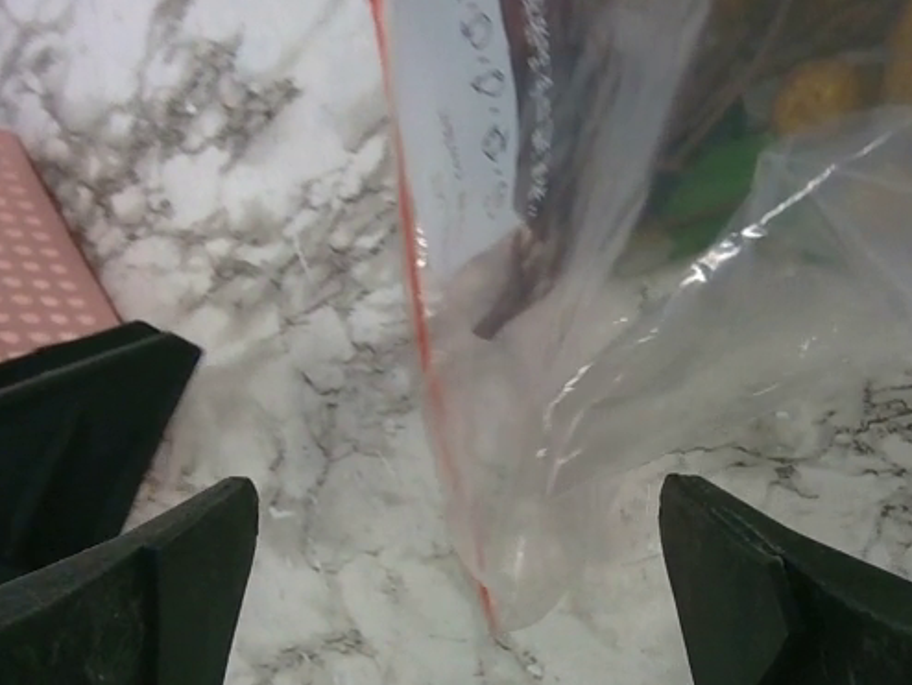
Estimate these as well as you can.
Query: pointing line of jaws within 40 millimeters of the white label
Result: yes
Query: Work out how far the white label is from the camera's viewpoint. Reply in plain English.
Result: It's about 217 millimeters away.
